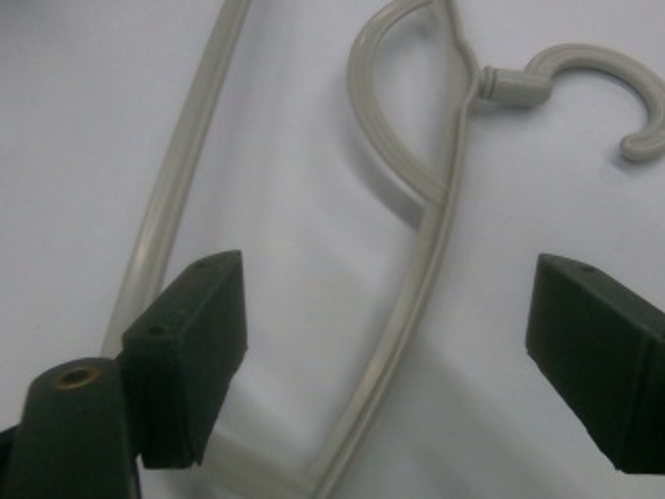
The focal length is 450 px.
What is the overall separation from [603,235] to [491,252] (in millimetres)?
41

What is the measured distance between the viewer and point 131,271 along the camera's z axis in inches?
6.45

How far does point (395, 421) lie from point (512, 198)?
0.092m

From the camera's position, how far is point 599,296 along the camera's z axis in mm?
78

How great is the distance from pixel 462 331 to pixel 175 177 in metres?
0.125

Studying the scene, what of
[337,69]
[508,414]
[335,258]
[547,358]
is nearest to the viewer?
[547,358]

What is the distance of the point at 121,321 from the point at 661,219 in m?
0.194

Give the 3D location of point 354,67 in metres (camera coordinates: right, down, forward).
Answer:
(0.009, -0.074, 0.183)

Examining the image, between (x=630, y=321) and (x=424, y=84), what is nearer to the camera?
(x=630, y=321)

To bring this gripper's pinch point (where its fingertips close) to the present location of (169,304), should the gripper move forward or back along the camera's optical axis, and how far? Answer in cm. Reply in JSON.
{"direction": "back", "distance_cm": 3.6}

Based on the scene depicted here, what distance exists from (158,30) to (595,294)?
231mm

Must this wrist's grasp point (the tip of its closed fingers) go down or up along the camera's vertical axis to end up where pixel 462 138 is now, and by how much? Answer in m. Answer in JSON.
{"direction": "up", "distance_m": 0.049}

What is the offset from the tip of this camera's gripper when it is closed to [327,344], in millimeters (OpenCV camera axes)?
(-14, 24, 35)

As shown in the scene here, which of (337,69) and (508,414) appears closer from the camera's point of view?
(508,414)

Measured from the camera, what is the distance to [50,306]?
0.160 metres

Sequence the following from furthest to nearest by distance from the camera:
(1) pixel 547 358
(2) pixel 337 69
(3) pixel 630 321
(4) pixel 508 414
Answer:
(2) pixel 337 69 → (4) pixel 508 414 → (1) pixel 547 358 → (3) pixel 630 321

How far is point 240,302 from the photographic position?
95 millimetres

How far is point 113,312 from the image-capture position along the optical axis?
156mm

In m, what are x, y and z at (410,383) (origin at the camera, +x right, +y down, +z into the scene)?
(0.024, 0.042, 0.139)

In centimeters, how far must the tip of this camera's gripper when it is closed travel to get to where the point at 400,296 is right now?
4.2

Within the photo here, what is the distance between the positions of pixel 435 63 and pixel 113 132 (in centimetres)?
14.5

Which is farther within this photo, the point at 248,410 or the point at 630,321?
the point at 248,410

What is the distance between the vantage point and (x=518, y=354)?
141 mm

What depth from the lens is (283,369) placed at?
0.474 ft

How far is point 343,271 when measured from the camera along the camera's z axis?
0.159m

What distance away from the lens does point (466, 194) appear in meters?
0.170

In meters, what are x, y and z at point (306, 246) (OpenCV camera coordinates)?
(-0.009, -0.001, 0.164)
